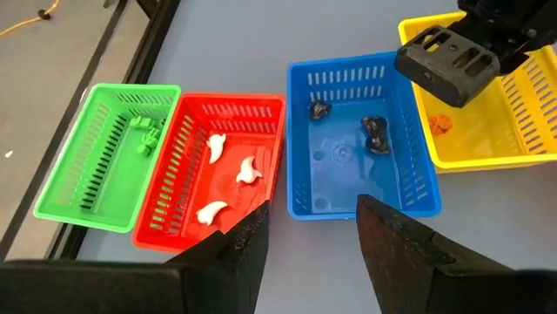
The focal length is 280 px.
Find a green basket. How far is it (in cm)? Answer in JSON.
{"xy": [91, 195], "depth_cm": 31.5}
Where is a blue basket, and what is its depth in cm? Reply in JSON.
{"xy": [337, 171], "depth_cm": 28.3}
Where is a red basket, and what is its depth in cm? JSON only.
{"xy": [190, 183], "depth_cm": 30.0}
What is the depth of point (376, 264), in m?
0.09
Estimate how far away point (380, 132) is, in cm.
27.8
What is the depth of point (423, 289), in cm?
6.2
